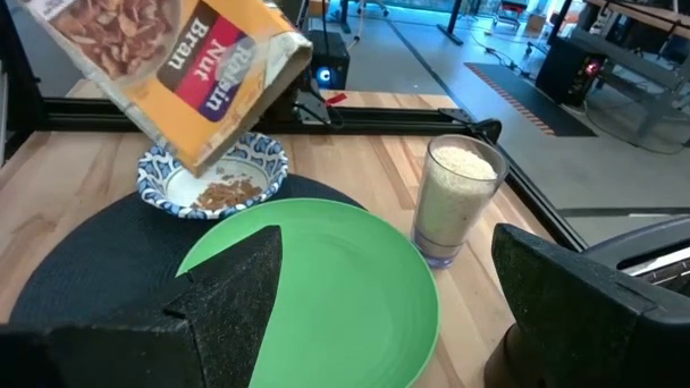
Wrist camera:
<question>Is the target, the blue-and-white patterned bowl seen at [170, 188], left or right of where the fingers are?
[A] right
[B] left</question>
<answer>B</answer>
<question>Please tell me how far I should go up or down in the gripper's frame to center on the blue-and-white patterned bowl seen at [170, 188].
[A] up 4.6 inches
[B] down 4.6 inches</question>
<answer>B</answer>
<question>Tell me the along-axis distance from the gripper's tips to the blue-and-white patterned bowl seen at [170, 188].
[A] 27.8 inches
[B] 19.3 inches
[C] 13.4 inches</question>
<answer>C</answer>
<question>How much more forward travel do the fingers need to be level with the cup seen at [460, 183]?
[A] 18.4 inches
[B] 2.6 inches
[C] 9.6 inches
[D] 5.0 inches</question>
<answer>C</answer>
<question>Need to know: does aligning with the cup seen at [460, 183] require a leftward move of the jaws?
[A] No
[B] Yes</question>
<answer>A</answer>
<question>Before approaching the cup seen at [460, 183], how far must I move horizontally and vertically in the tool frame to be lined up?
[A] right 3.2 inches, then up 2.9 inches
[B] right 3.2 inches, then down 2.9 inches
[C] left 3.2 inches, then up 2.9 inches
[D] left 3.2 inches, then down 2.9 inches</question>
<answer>B</answer>
